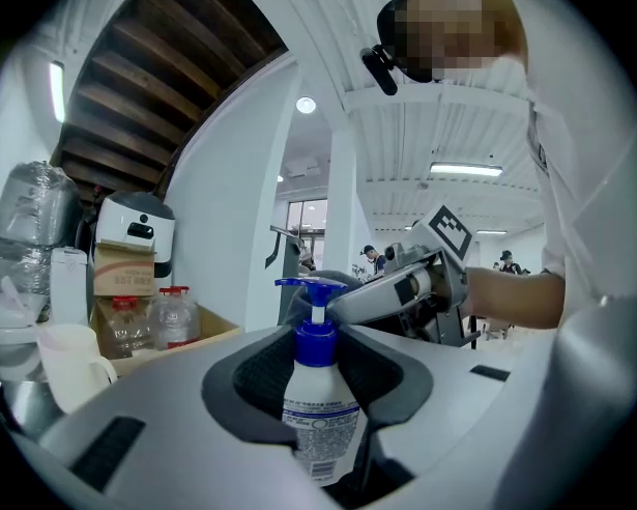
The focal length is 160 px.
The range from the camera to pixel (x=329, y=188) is 1493 mm.
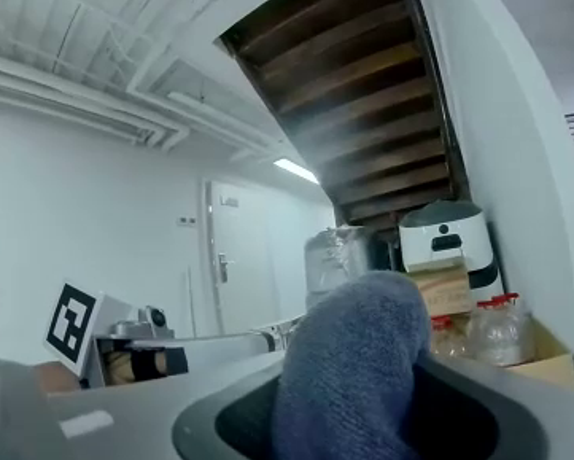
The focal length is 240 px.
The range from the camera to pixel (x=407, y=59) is 1252 mm.
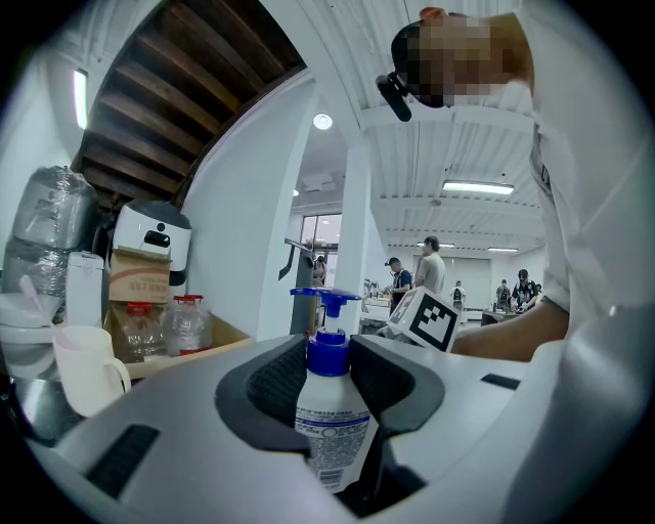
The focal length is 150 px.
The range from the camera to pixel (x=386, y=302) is 2697 mm.
